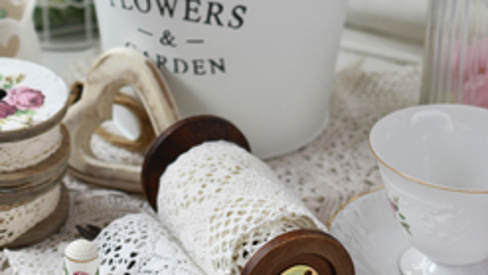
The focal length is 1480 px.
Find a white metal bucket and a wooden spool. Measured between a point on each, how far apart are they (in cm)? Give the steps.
White metal bucket: at (240, 42), depth ~ 89.8 cm
Wooden spool: at (279, 266), depth ~ 75.5 cm
Difference in the image plane ~ 10.5 cm
Depth difference = 89.8 - 75.5 = 14.3 cm
Distance = sqrt(difference in the image plane**2 + depth difference**2) = sqrt(10.5**2 + 14.3**2) = 17.7 cm
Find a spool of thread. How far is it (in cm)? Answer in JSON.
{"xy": [247, 232], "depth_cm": 77.3}
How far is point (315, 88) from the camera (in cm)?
94.6
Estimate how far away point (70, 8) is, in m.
1.15
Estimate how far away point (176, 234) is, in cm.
82.5
